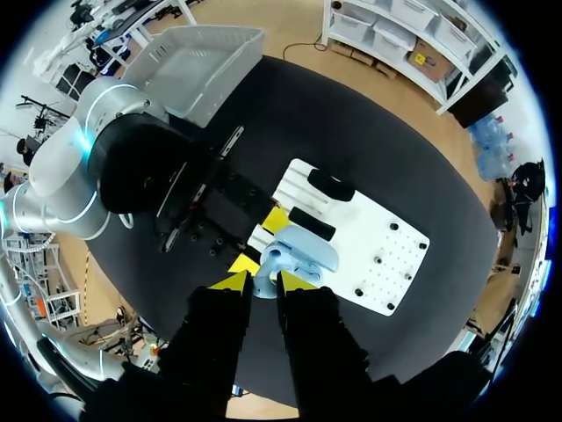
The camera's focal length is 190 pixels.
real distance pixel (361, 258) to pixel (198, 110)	35.2 cm
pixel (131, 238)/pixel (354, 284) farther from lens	Pixel (131, 238)
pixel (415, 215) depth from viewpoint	25.5 cm
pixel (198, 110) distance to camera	25.8 cm
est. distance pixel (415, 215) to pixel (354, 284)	16.4 cm
